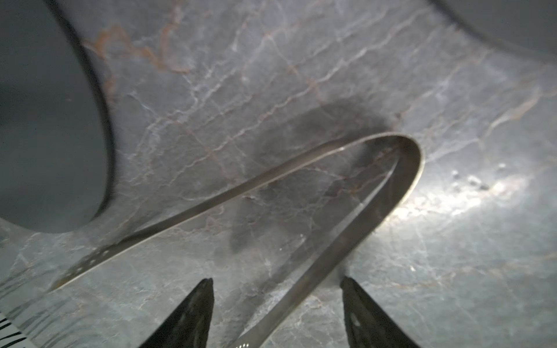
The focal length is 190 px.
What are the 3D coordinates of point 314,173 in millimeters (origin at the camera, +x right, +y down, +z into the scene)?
(16, -1, 80)

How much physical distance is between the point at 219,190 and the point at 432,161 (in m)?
0.09

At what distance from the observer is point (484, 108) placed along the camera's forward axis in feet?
0.20

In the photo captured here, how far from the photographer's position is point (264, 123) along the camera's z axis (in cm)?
7.7

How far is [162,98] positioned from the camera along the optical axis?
0.266 feet

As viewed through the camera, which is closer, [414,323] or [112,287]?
[414,323]

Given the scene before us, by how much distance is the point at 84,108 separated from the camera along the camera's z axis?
0.09 metres

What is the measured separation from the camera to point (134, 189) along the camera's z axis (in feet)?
0.33

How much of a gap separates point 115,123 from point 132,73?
0.081 feet

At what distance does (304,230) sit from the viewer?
0.297 ft

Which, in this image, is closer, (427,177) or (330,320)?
(427,177)

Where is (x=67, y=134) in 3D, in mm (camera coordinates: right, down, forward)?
(-99, -19, 92)

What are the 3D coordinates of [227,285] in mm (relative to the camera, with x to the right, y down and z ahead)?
(-29, 60, 114)

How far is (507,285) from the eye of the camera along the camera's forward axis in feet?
0.27

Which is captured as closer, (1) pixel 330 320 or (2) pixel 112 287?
(1) pixel 330 320

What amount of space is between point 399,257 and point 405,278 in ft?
0.04

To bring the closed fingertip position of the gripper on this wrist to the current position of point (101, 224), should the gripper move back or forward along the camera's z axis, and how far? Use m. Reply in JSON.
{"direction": "forward", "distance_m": 0.019}

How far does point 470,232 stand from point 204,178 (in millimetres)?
113

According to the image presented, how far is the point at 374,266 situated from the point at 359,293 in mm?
17

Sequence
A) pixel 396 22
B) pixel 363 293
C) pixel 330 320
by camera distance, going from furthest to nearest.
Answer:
pixel 330 320 → pixel 363 293 → pixel 396 22

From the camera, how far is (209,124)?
0.08 meters

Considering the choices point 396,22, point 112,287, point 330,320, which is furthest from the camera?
point 112,287

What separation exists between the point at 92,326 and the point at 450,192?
0.26 metres

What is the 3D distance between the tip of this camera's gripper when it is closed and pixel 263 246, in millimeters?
18

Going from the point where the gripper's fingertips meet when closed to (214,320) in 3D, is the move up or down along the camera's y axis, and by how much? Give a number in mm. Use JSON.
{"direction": "down", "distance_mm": 38}

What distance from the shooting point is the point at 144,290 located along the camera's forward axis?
0.428 ft

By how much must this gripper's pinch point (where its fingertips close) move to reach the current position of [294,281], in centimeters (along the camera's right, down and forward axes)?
(0.9, 0.2, 0.8)
